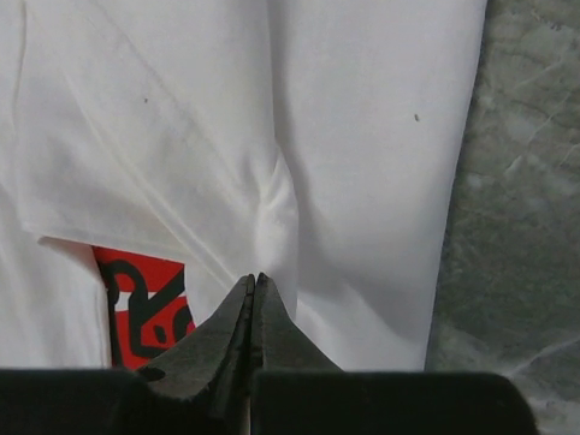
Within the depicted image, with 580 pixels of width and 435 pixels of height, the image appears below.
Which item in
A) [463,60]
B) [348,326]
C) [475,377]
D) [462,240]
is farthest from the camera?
[348,326]

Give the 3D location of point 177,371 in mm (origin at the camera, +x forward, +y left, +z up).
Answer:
(75, 18, -25)

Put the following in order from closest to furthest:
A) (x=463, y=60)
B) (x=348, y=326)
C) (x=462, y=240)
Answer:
1. (x=463, y=60)
2. (x=462, y=240)
3. (x=348, y=326)

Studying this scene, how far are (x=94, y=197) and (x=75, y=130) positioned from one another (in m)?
0.03

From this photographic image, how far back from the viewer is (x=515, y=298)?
149 mm

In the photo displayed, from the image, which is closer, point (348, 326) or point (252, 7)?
point (252, 7)

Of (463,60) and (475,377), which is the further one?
(463,60)

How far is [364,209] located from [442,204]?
2.4 centimetres

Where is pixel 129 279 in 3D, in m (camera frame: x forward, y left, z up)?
(0.212, 0.073, -0.028)

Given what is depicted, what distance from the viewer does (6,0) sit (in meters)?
0.18

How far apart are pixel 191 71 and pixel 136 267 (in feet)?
0.32

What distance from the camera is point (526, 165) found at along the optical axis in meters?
0.14

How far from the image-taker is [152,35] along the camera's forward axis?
150 mm

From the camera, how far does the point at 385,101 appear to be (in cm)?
14.0

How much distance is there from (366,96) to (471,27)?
0.03 metres

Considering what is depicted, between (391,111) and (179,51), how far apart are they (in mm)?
68

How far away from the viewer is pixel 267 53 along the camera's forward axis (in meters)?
0.14

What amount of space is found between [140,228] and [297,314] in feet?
0.21

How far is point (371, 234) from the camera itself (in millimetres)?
154

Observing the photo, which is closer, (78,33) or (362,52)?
(362,52)

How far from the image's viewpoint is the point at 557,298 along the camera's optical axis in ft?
0.47

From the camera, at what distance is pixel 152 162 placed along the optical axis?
6.34 inches

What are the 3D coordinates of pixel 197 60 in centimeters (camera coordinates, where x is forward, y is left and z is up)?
(14.7, 2.9, 4.9)
